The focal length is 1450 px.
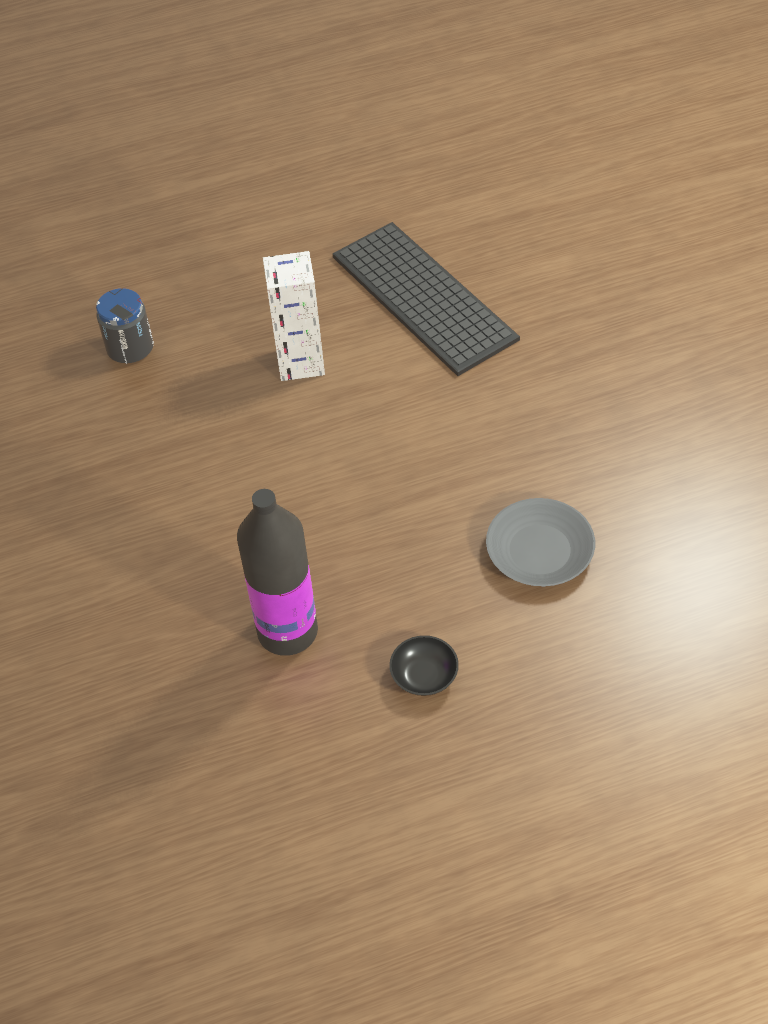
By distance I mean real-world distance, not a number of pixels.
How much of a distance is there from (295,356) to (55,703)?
0.681 metres

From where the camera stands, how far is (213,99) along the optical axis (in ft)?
9.288

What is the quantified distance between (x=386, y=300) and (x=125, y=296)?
1.432ft

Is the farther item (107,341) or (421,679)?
(107,341)

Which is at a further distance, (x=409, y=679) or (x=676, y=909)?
(x=409, y=679)

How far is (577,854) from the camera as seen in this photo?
1.861 m

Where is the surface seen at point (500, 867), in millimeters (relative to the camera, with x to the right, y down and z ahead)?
(149, 455, 1855)

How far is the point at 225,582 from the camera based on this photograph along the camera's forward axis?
2141 mm

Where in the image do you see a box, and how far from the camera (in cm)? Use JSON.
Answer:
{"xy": [294, 315], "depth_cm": 226.2}

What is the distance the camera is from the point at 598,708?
1.987m

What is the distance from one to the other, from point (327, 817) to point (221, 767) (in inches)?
6.46

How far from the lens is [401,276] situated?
248.7cm

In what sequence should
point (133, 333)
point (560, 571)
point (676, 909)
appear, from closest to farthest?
point (676, 909), point (560, 571), point (133, 333)

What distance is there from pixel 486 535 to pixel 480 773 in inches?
14.82

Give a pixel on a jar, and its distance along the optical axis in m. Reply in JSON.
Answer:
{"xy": [124, 325], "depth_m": 2.345}

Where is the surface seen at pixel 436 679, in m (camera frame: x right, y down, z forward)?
(0.073, 0.234, 2.021)

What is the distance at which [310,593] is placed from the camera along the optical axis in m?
1.993

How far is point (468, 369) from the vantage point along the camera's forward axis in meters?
2.369

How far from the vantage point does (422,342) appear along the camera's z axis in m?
2.411
